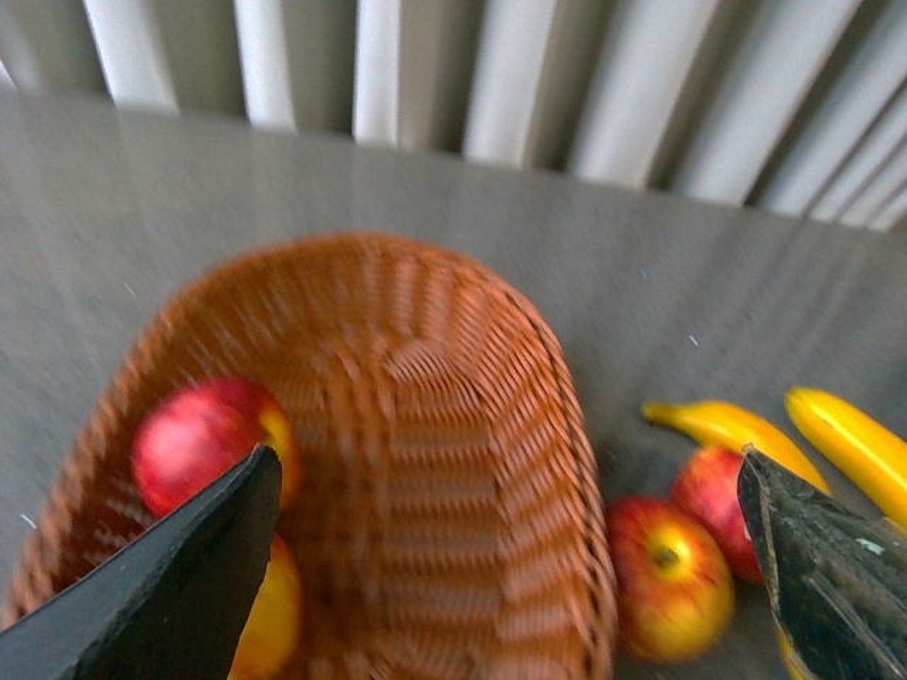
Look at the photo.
**Question:** Report fingertip-to-wicker basket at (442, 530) range.
**Answer:** 214 mm.

